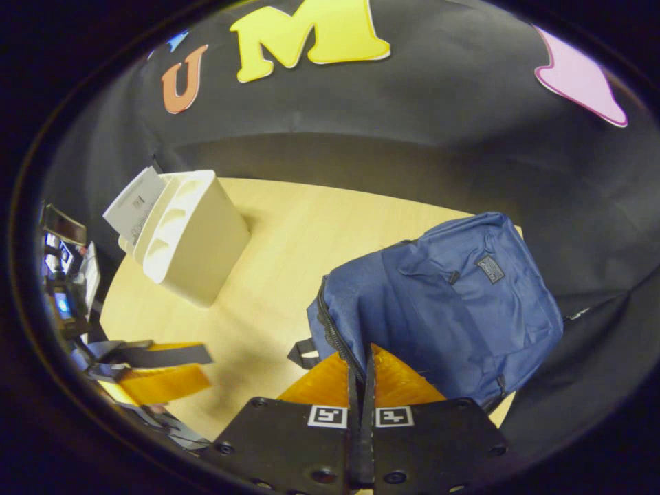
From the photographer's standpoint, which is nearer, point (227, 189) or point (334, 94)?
point (334, 94)

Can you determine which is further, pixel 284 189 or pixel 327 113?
pixel 284 189

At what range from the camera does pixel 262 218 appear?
1.618 feet

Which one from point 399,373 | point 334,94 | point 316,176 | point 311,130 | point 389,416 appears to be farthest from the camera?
point 316,176

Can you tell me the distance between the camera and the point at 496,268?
0.823ft

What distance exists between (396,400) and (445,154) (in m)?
0.38

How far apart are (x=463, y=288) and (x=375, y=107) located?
0.35 metres

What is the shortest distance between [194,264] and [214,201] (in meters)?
0.12

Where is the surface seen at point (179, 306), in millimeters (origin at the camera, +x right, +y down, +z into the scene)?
(-354, 146, 408)

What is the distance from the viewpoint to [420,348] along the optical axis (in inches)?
9.00

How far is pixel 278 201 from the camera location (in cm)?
51.6

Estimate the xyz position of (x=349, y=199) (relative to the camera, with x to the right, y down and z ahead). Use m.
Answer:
(0.041, -0.119, 0.473)

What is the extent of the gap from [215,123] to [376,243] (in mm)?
534

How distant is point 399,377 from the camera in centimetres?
9.5

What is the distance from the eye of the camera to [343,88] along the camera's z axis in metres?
0.28

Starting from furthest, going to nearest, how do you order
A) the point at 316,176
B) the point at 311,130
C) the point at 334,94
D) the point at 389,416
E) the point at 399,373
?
the point at 316,176
the point at 311,130
the point at 334,94
the point at 399,373
the point at 389,416

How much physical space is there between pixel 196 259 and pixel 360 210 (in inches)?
13.21

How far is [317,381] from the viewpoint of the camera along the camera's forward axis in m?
0.10

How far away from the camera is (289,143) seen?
43.4 cm

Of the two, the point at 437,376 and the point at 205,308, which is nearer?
the point at 437,376

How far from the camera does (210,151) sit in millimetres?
517

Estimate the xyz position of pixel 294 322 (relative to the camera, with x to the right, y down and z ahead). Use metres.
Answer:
(-0.061, 0.137, 0.340)

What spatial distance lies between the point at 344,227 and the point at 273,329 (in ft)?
0.82
